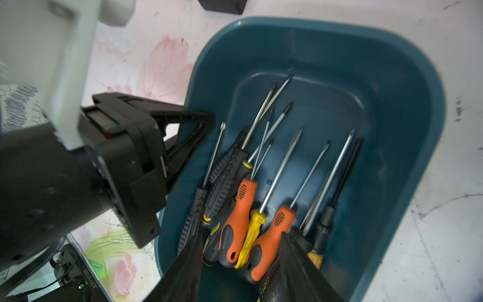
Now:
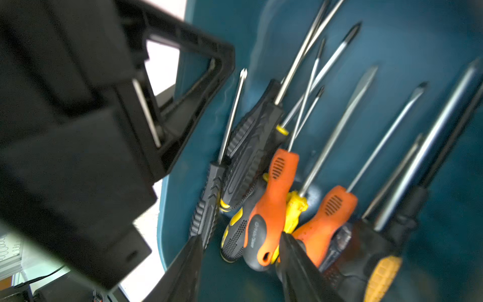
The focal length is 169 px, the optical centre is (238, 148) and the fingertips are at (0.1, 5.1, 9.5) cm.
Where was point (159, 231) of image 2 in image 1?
[156, 242]
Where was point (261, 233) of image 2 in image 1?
[230, 237]
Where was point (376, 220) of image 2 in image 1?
[304, 228]
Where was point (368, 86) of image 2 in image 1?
[297, 141]
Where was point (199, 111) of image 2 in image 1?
[190, 154]
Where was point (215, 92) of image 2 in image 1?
[202, 141]
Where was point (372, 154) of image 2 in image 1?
[303, 184]
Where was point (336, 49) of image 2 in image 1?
[279, 116]
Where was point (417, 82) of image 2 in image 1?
[325, 140]
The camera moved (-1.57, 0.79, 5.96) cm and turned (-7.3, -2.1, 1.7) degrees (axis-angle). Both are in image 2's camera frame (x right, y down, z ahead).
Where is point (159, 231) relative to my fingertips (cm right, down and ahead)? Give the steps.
Match in image 1: (156, 242)
Lens distortion: small, but non-square pixels can throw off triangulation
Depth by eye: about 12.3 cm
Right of the camera: about -5.7 cm
Down from the camera: about 5.6 cm
Offset = (right, down, depth) - fingertips = (-5.7, 5.6, 12.3) - (0.1, 5.1, 9.5) = (-5.8, 0.5, 2.8) cm
Between the fingers? no
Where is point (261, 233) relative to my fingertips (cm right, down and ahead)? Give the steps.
Match in image 1: (230, 237)
Lens distortion: small
With the camera's turn undone = (230, 237) rotated by (7.3, 2.1, -1.7) degrees = (239, 211)
Shift in x = 239 - 261 = -22 px
Pixels from centre = 239 - 238 = 1 px
Depth = (focal length * move right - pixels from centre * move ahead) / shift = (169 * (-1.57) - 1 * 5.96) / (-22) = (-265.33 - 5.96) / (-22) = -271.29 / (-22) = 12.3 cm
Right of the camera: about 1.7 cm
Down from the camera: about 5.7 cm
Offset = (right, down, depth) - fingertips = (1.7, 5.7, 12.3) - (0.1, 5.1, 9.5) = (1.6, 0.6, 2.8) cm
Between the fingers? no
